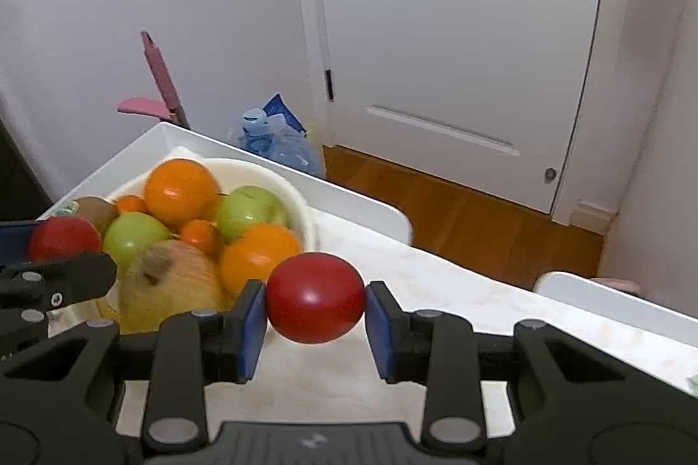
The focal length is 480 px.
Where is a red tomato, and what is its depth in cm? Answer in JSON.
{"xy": [314, 292], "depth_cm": 13.1}
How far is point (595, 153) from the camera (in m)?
1.112
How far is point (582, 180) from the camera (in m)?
1.183
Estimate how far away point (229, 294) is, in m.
0.297
